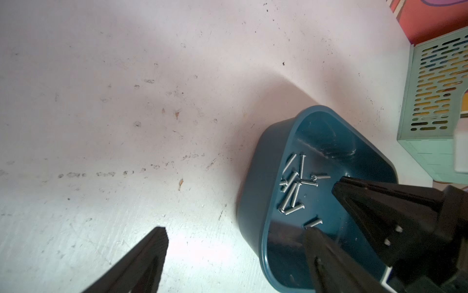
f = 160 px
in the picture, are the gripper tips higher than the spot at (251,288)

Yes.

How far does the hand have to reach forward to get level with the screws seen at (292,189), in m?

Around 0.112 m to go.

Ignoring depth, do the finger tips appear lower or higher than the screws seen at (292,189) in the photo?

The finger tips are lower in the photo.

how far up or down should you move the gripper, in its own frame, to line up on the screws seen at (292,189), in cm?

It's 6.6 cm down.

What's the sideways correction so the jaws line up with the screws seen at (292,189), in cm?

Roughly 8.0 cm right.

